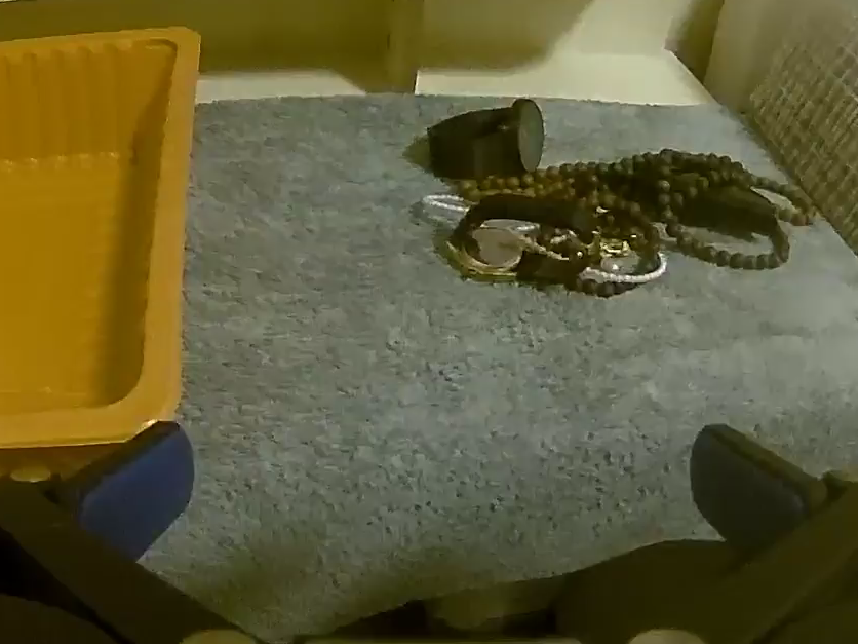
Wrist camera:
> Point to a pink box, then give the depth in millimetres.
I can't find the pink box in this picture.
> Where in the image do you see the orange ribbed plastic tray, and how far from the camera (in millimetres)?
(156, 251), 256mm
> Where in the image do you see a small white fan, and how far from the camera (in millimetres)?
I'd need a view that shows the small white fan, and this one doesn't.
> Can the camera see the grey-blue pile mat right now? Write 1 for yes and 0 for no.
1
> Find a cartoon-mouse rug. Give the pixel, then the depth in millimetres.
I don't see a cartoon-mouse rug.
